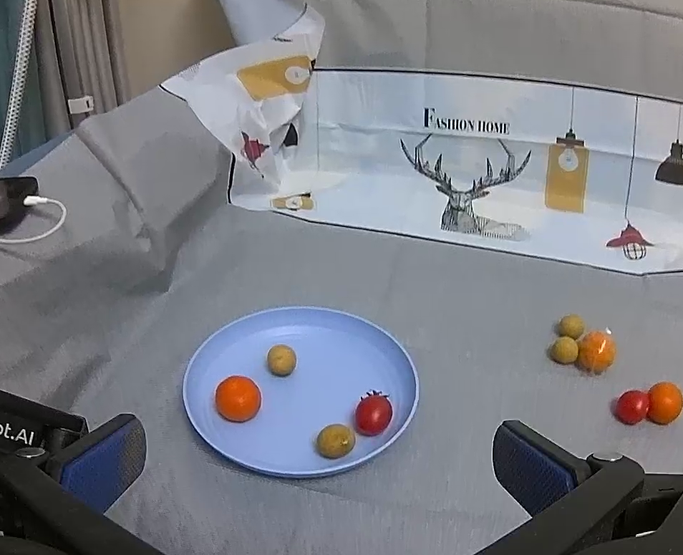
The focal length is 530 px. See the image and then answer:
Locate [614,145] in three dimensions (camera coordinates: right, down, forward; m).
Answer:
(0.391, -0.190, 0.680)

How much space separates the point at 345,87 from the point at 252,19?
0.587 feet

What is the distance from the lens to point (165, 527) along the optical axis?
0.341 m

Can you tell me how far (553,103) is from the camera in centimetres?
69.0

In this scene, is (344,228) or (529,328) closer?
(529,328)

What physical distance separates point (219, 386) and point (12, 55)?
0.843m

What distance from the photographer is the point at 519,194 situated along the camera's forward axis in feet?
2.463

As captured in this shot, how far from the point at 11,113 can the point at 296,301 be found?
0.609 metres

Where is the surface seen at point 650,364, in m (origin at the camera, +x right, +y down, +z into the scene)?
(0.318, 0.086, 0.480)

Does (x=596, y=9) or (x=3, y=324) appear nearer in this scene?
(x=3, y=324)

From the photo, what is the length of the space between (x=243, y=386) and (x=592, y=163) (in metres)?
0.579

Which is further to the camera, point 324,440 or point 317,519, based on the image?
point 324,440

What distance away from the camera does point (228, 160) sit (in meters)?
0.669

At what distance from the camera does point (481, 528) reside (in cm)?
34.3

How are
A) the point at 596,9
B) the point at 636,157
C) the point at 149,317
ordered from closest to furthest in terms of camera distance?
the point at 149,317 → the point at 596,9 → the point at 636,157

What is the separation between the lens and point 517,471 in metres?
0.113

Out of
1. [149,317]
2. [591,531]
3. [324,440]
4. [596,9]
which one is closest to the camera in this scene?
[591,531]

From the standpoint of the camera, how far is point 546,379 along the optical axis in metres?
0.474

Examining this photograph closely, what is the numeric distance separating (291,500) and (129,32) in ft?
3.550

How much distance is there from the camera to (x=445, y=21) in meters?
0.696

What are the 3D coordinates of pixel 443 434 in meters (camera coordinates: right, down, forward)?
(0.085, 0.128, 0.423)

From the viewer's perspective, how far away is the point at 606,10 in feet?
2.021

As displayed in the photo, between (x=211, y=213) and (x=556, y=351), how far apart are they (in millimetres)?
439
